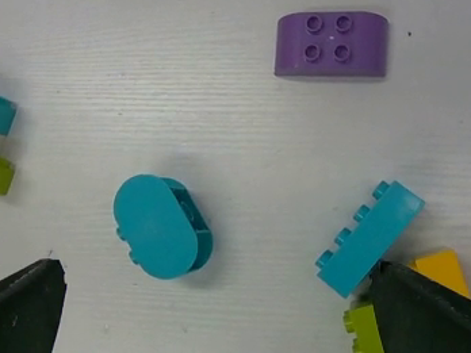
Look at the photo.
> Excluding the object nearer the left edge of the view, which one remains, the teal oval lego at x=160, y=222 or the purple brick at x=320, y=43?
The purple brick.
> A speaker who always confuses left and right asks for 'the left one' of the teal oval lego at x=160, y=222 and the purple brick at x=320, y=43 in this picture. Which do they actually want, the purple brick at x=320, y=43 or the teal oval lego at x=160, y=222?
The purple brick.
